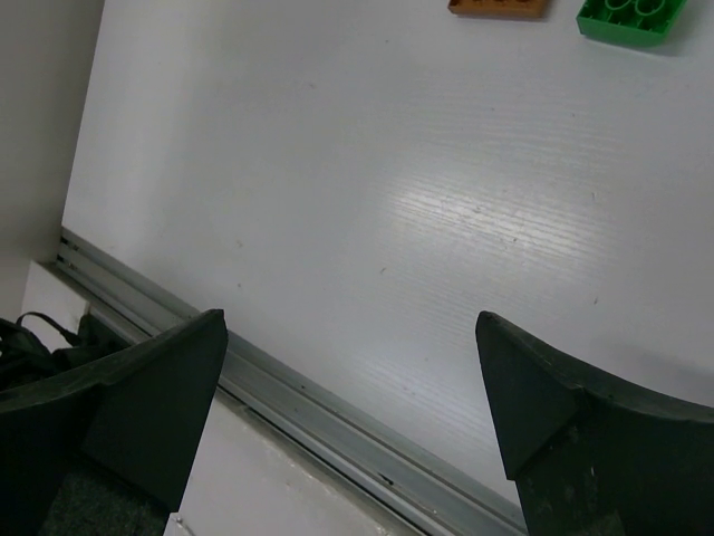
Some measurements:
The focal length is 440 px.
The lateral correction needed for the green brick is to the right.
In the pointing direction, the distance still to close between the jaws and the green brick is 17 cm.
